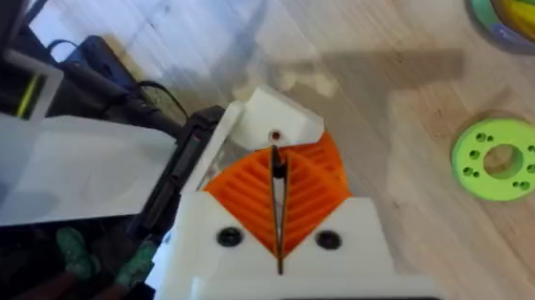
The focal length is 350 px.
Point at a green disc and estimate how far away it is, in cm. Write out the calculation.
Location: (501, 186)
Opposite edges: (501, 118), (501, 200)
Size in the image = 200 - 118 = 82 px
Real size ~ 8.7 cm
Distance = focal length * real size / size in the image = 350 * 8.7 / 82 = 37.1 cm
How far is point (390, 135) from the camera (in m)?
0.394
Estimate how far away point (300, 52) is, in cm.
39.0
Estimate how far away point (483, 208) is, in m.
0.394
